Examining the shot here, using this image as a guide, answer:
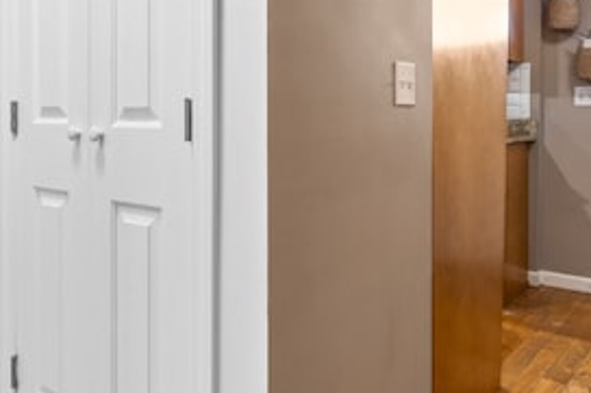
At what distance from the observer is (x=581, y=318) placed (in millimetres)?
3628

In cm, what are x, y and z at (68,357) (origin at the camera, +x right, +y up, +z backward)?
(-61, -43, -169)

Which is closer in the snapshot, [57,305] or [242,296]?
[242,296]

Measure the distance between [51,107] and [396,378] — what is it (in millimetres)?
1187

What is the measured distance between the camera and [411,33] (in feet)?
5.71

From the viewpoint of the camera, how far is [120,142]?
4.88 ft

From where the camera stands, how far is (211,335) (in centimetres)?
137

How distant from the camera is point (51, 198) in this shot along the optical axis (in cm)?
170

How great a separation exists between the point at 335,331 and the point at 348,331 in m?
0.06

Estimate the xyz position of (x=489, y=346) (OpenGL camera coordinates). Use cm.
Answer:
(69, -53, -252)

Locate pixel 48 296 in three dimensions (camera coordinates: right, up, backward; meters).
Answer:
(-0.69, -0.28, -1.73)

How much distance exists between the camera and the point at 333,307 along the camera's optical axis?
149 cm

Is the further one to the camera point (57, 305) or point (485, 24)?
point (485, 24)

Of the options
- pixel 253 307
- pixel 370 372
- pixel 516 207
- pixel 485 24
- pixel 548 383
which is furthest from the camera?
pixel 516 207

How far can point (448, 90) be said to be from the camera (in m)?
2.03

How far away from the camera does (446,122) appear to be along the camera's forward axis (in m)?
2.02

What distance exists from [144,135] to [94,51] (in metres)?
0.29

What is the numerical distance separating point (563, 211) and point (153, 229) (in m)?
3.30

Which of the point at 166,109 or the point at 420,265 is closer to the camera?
the point at 166,109

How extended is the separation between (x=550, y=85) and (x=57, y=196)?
3.32 meters

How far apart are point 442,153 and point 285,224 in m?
0.86

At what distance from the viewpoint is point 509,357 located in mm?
3046

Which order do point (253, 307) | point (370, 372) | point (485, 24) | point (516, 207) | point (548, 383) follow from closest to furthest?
point (253, 307) < point (370, 372) < point (485, 24) < point (548, 383) < point (516, 207)
